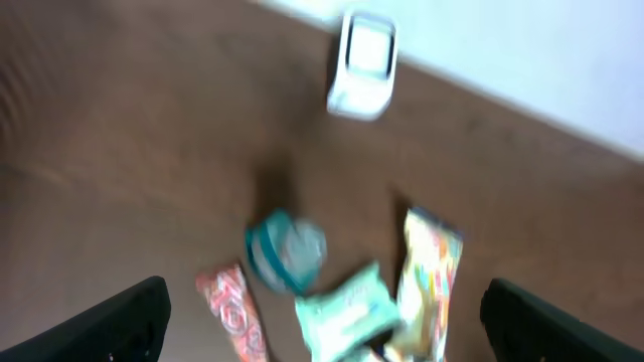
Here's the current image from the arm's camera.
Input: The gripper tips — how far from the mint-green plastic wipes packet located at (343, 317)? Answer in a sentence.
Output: The gap from the gripper tips to the mint-green plastic wipes packet located at (343, 317) is around 316 millimetres.
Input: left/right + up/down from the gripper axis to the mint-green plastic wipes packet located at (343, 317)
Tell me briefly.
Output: You'd move 23 millimetres right and 240 millimetres down.
